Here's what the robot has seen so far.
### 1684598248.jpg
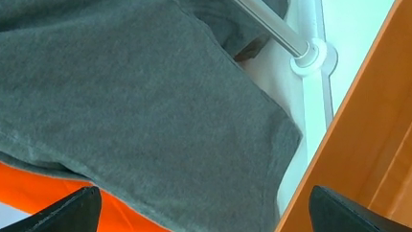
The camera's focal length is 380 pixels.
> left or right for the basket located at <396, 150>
Right.
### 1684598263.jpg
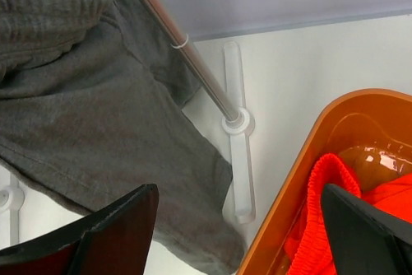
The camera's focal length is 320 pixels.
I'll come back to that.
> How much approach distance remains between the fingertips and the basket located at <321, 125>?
About 0.199 meters.
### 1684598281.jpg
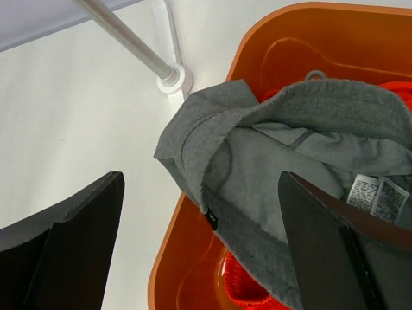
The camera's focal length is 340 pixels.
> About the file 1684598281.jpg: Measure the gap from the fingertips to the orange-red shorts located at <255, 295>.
About 0.278 meters.
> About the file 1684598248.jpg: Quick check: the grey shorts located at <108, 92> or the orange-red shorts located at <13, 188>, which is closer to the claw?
The grey shorts.
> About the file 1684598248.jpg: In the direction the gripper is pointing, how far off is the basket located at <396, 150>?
About 0.140 meters.
